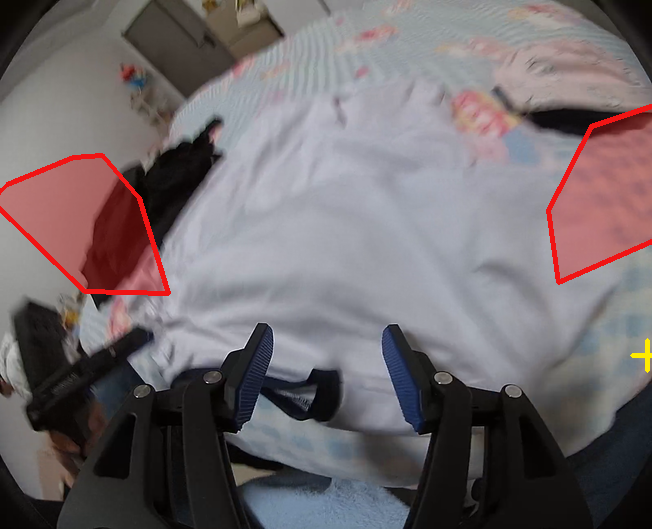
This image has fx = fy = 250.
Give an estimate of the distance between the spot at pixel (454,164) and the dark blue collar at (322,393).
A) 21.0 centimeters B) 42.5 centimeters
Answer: A) 21.0 centimeters
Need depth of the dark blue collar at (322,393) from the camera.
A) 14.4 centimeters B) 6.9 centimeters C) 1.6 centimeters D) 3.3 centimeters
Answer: A) 14.4 centimeters
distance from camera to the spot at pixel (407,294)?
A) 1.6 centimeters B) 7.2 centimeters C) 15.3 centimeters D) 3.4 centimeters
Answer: C) 15.3 centimeters
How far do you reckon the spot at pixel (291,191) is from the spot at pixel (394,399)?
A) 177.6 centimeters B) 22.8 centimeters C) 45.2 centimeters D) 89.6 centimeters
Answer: B) 22.8 centimeters
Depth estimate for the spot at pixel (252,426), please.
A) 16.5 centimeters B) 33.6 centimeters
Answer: A) 16.5 centimeters
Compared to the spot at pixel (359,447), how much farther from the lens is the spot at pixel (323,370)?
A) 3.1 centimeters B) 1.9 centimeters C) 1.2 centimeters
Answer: A) 3.1 centimeters
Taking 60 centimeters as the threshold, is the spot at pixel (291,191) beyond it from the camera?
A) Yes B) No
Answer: B) No
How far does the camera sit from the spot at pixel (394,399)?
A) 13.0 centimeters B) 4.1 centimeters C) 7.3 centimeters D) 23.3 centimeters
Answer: A) 13.0 centimeters
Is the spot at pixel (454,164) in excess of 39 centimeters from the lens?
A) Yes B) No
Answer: B) No
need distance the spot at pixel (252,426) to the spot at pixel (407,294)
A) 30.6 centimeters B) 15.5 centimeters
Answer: B) 15.5 centimeters
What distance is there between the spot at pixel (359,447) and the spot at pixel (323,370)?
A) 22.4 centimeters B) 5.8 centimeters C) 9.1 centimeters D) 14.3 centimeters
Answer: B) 5.8 centimeters
